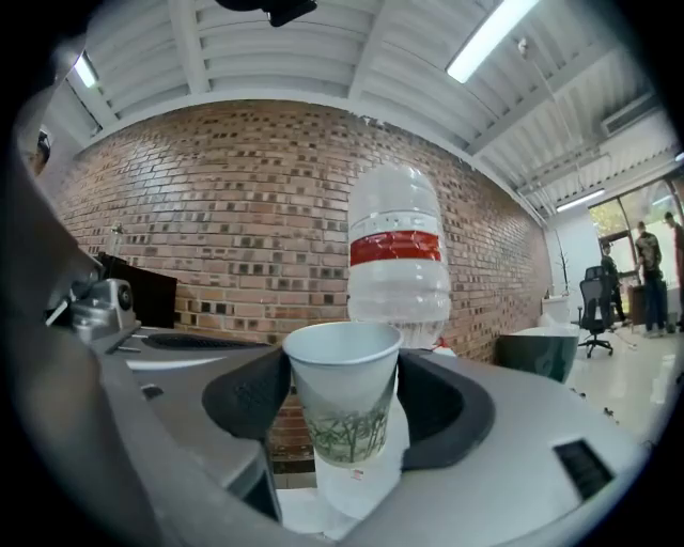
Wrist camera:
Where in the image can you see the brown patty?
There isn't a brown patty in this view.
Do you have the cup in sight? Write 1 for yes and 0 for no.
1
